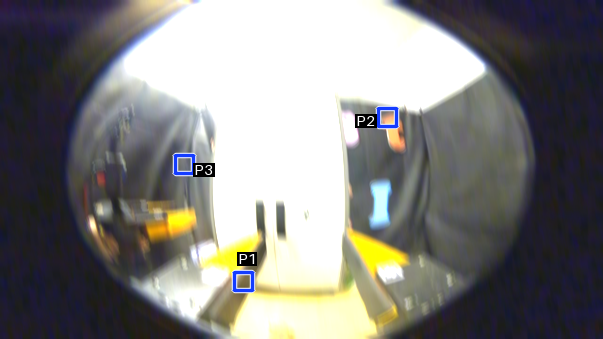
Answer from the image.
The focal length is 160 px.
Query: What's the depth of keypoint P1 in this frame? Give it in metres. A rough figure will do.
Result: 0.07 m
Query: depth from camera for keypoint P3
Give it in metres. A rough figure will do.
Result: 0.74 m
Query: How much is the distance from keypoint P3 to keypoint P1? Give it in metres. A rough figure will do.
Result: 0.99 m
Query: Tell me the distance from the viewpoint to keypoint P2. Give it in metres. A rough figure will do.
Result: 0.94 m
